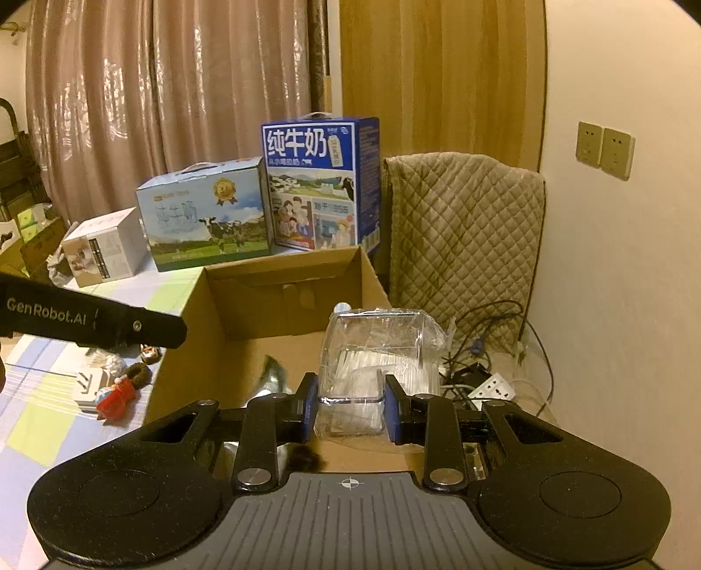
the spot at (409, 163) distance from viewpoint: 64.4 cm
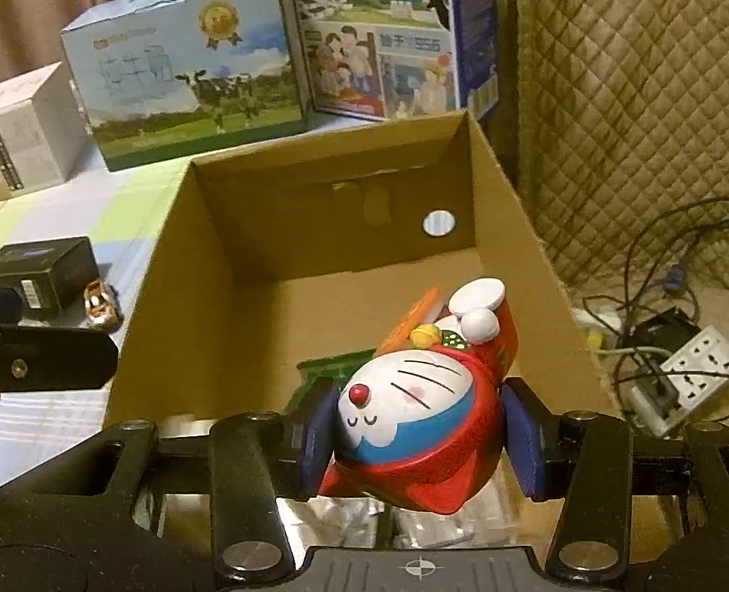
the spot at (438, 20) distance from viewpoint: 53.6 cm
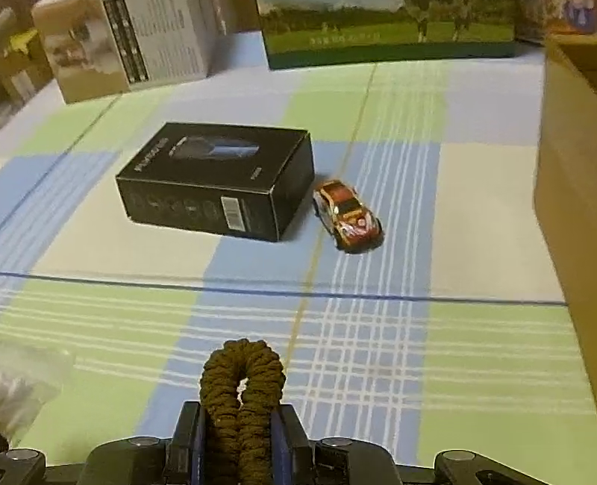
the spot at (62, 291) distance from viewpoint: 37.6 cm
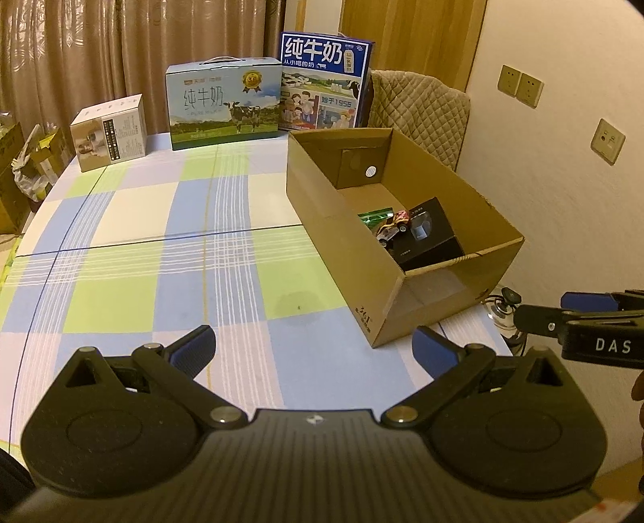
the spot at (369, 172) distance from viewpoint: 58.6 cm
